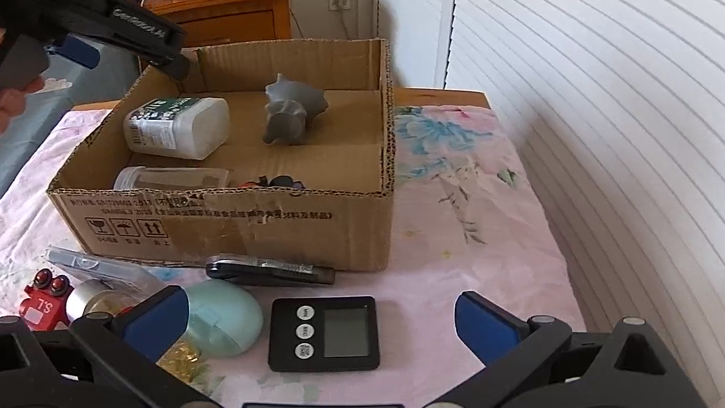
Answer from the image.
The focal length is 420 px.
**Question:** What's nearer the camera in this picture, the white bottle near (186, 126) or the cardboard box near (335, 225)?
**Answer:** cardboard box

